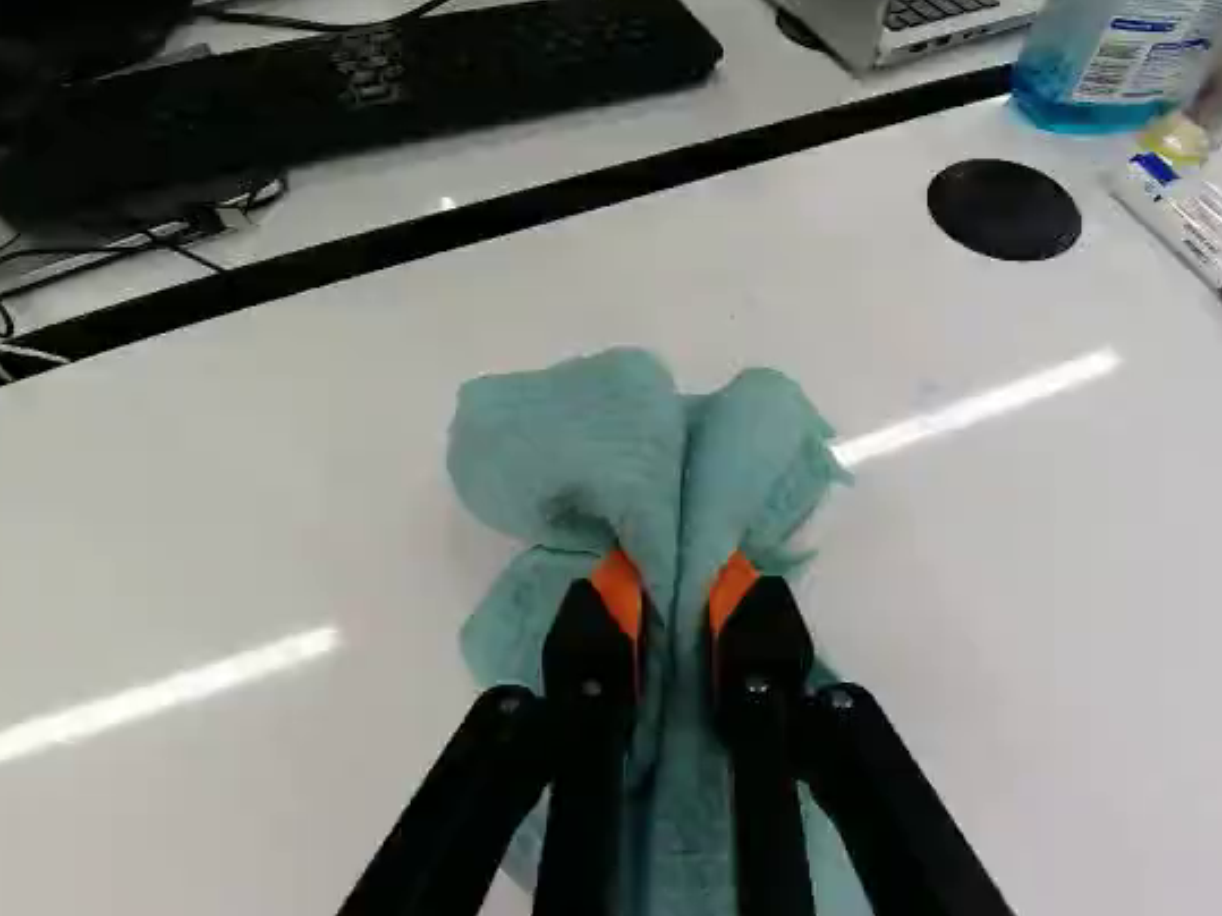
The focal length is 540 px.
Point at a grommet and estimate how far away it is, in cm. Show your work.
Position in the image: (1007, 209)
Opposite edges: (930, 210), (1080, 210)
Size in the image = 1080 - 930 = 150 px
Real size ~ 9.1 cm
Depth = focal length * real size / size in the image = 540 * 9.1 / 150 = 32.8 cm
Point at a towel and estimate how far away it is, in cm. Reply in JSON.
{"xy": [552, 452], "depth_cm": 15.0}
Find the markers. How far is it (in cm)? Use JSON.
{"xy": [1200, 239], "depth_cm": 29.5}
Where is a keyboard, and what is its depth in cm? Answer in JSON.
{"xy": [384, 98], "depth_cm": 32.2}
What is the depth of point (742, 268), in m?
0.31
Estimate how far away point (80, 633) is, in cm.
21.8
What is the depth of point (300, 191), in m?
0.33
